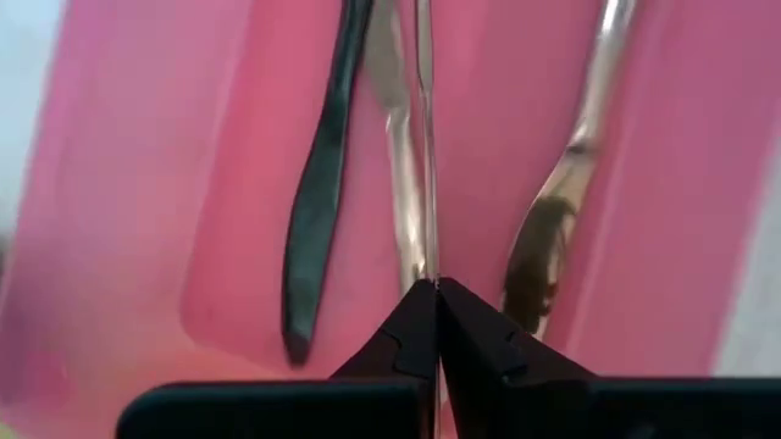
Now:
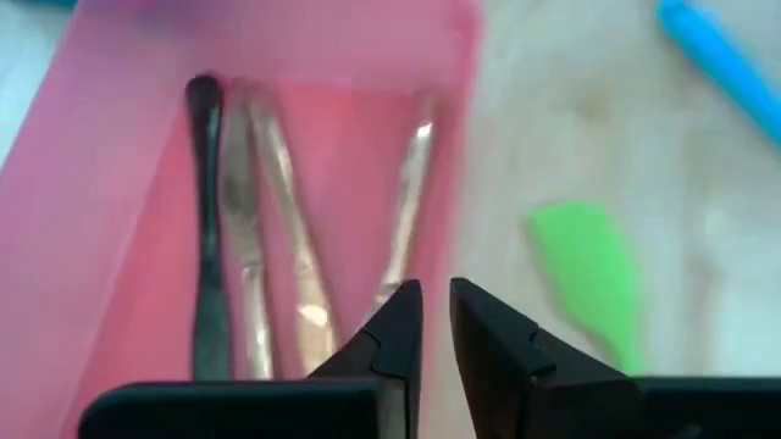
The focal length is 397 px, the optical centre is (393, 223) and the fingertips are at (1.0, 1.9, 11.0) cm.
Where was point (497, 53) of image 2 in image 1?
out of view
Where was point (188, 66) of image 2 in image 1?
out of view
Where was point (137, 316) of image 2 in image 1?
[250, 169]
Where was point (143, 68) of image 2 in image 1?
out of view
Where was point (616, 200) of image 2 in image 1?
out of view
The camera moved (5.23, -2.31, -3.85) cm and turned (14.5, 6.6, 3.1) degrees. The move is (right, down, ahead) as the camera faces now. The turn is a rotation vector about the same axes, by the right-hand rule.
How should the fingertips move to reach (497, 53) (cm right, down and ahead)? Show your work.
Same point in image 1: out of view, so can't triangulate
Estimated depth ≈ 23.1 cm
Right of the camera = (x - centre x) × depth / focal length = (497 - 393) × 23.1 / 397 = 6.1 cm
Down from the camera = (y - centre y) × depth / focal length = (53 - 223) × 23.1 / 397 = -9.9 cm
Offset = (right, down, depth) - fingertips = (6.1, -9.9, 23.1) - (1.0, 1.9, 11.0) = (5.1, -11.8, 12.1) cm
Would the fingertips close on that exact spot? no
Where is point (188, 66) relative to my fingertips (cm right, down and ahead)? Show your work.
Same point in image 1: out of view, so can't triangulate
Estimated depth ≈ 23.4 cm
Right of the camera ≈ -12.3 cm
Down from the camera ≈ -9.4 cm
Offset = (right, down, depth) - fingertips = (-12.3, -9.4, 23.4) - (1.0, 1.9, 11.0) = (-13.3, -11.3, 12.4) cm
Would the fingertips close on that exact spot? no
